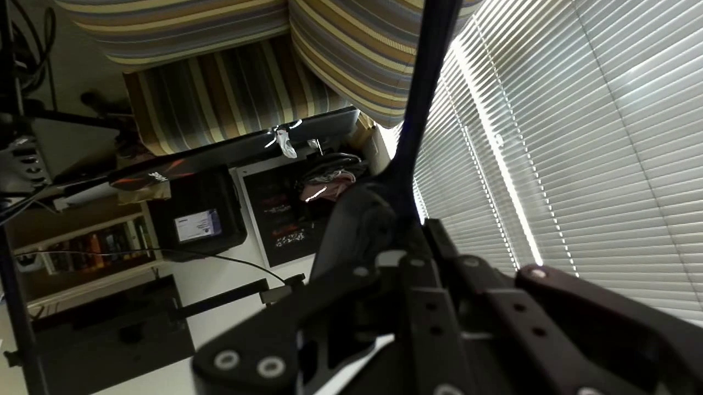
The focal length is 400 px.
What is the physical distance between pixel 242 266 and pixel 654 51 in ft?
8.15

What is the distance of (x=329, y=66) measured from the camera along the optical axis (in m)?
0.97

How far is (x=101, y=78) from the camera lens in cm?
184.9

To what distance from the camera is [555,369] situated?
0.245 feet

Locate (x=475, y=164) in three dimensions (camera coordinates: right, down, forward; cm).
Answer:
(49.9, -14.0, 161.2)

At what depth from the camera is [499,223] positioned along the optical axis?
161.4 centimetres

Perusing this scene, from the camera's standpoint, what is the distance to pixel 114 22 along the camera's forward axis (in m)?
0.87

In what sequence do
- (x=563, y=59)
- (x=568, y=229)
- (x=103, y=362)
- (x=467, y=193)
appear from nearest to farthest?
1. (x=563, y=59)
2. (x=568, y=229)
3. (x=467, y=193)
4. (x=103, y=362)

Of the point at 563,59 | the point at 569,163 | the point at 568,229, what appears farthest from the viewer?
the point at 568,229

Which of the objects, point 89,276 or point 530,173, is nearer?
point 530,173

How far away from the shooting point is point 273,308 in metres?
0.10

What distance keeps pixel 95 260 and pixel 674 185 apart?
2.86m

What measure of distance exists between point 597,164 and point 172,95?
115.2cm

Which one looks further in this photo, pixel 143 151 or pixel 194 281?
pixel 194 281

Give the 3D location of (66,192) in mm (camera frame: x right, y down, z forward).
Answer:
(-1744, -40, 2467)

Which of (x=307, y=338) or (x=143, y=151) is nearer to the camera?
(x=307, y=338)

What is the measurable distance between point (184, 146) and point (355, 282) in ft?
3.68

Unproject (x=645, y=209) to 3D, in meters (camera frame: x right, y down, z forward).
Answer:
(0.716, 0.024, 0.981)

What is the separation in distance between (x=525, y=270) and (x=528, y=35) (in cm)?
119.1

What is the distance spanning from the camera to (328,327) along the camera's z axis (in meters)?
0.10

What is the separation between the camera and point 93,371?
8.168 ft

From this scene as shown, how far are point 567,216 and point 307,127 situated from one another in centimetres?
129.2

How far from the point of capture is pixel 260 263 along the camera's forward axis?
273.5cm
